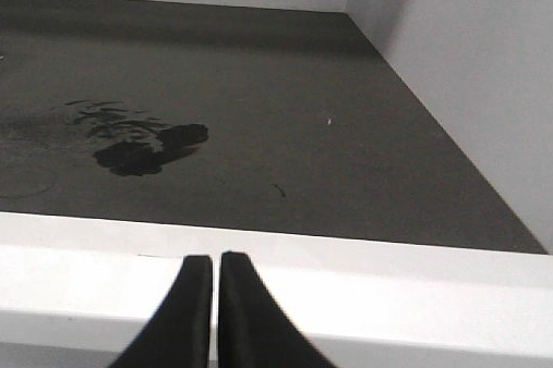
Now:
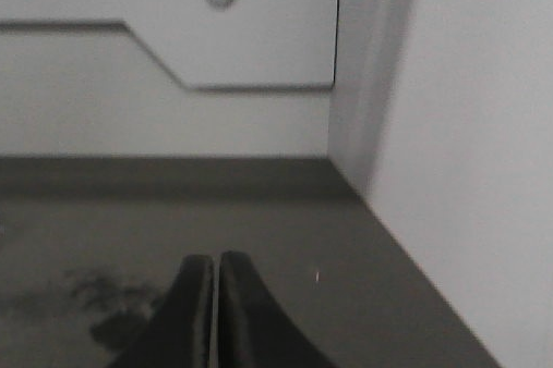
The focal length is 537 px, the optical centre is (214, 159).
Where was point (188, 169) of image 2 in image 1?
[197, 14]
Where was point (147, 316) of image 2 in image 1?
[154, 147]
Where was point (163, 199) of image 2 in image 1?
[170, 41]
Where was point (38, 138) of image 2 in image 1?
out of view
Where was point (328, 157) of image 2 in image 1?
[348, 9]
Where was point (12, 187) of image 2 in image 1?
[10, 19]
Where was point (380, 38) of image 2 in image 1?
out of view
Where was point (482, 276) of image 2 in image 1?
[508, 122]
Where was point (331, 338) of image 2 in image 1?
[340, 176]
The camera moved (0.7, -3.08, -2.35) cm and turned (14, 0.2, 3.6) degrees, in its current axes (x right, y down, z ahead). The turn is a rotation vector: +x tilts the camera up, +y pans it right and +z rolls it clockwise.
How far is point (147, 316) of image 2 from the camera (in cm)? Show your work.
Same point in image 1: (154, 147)
Lens distortion: small
With the camera's turn undone = (154, 147) rotated by (-14, -0.2, -3.6) degrees = (154, 284)
Shift in y = 284 − 316 = -32 px
Pixels from centre = 284 − 159 = 125 px
Depth = (focal length × move down − pixels from centre × move ahead) ÷ shift = (537 × (-3.08) − 125 × (-2.35)) ÷ (-32) = (-1653.96 − (-293.75)) ÷ (-32) = -1360.21 ÷ (-32) = 42.5 cm
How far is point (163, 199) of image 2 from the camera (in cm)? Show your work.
Same point in image 1: (170, 41)
Lens distortion: small
With the camera's turn undone = (170, 41) rotated by (-14, -0.2, -3.6) degrees = (166, 177)
Shift in y = 177 − 199 = -22 px
Pixels from centre = 177 − 159 = 18 px
Depth = (focal length × move down − pixels from centre × move ahead) ÷ shift = (537 × (-3.08) − 18 × (-2.35)) ÷ (-22) = (-1653.96 − (-42.3)) ÷ (-22) = -1611.66 ÷ (-22) = 73.3 cm
